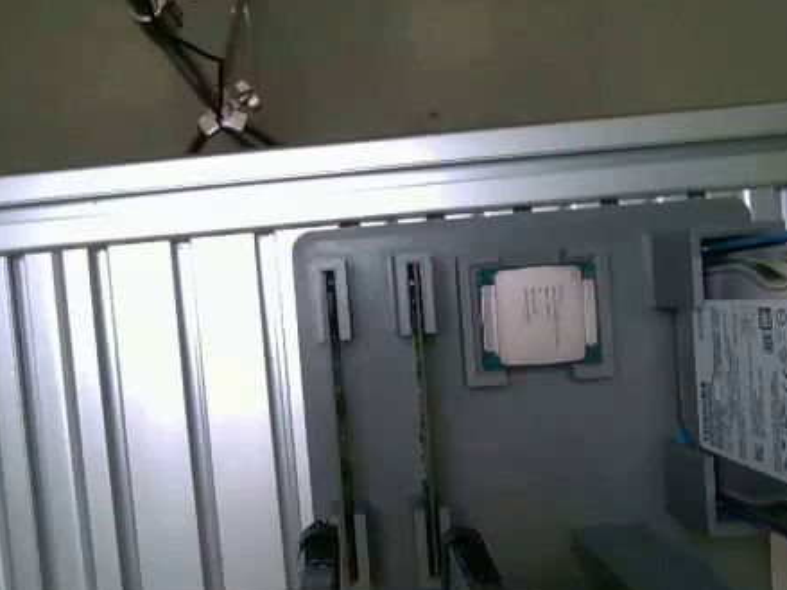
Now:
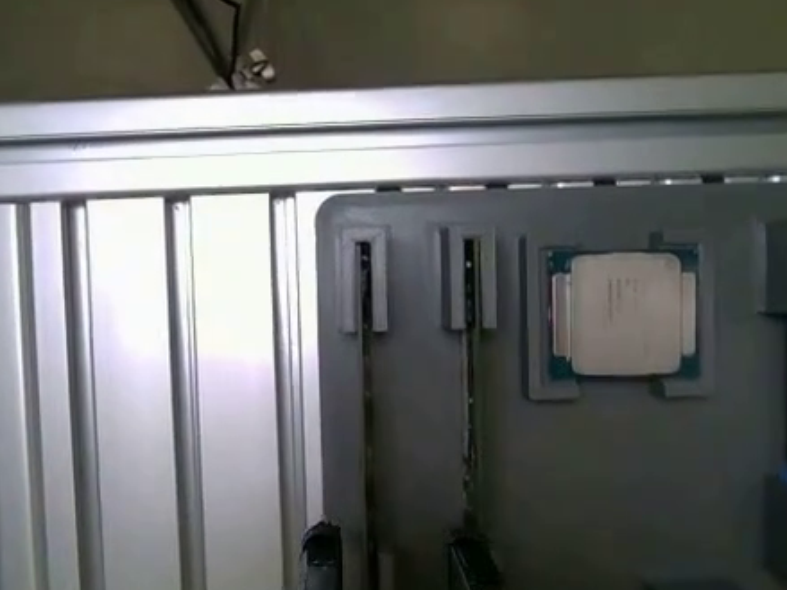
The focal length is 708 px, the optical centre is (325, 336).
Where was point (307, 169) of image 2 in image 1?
[282, 212]
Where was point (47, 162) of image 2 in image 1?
[73, 217]
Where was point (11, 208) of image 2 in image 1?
[47, 256]
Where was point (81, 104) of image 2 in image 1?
[98, 171]
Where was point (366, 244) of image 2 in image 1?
[330, 272]
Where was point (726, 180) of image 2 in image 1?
[620, 202]
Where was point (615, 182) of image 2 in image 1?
[531, 208]
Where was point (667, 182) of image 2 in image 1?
[573, 206]
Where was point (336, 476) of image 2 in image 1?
[319, 457]
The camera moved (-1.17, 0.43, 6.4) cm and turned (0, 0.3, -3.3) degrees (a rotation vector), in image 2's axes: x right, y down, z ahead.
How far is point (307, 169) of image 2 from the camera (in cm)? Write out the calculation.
Match in image 1: (282, 212)
Lens distortion: small
With the camera's turn undone = (282, 212) rotated by (0, -0.3, 3.3) degrees = (285, 210)
Parallax in y = 210 - 169 = 41 px
Pixels from centre = 210 - 336 = -126 px
Depth = (focal length × move down - pixels from centre × move ahead) / parallax = (708 × 0.43 - (-126) × 6.4) / 41 = (304.44 - (-806.4)) / 41 = 1110.84 / 41 = 27.1 cm
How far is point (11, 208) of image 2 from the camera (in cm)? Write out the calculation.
Match in image 1: (47, 256)
Lens distortion: small
With the camera's turn undone = (47, 256) rotated by (0, -0.3, 3.3) degrees = (48, 240)
Parallax in x = 48 - 11 = 37 px
Pixels from centre = 48 - 325 = -277 px
Depth = (focal length × move right - pixels from centre × move ahead) / parallax = (708 × (-1.17) - (-277) × 6.4) / 37 = (-828.36 - (-1772.8)) / 37 = 944.44 / 37 = 25.5 cm
